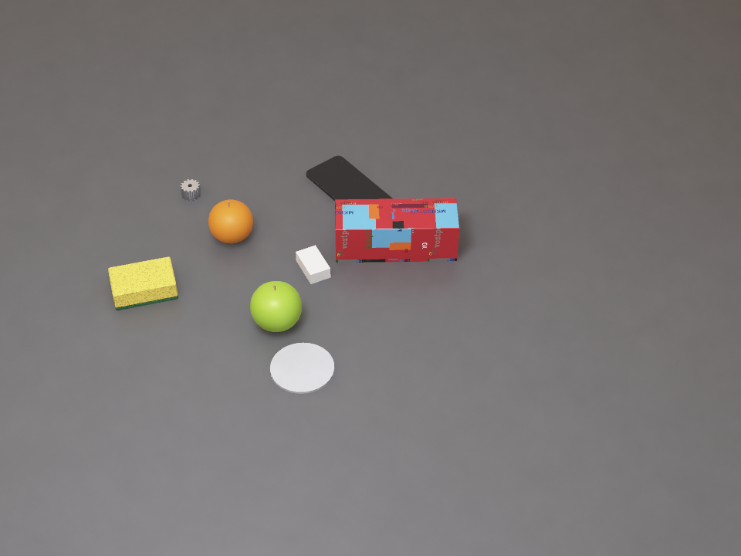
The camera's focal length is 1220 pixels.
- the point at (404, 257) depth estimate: 196cm
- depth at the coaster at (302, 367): 180cm
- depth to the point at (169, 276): 189cm
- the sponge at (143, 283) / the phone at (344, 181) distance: 41cm
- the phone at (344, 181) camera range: 209cm
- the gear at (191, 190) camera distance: 205cm
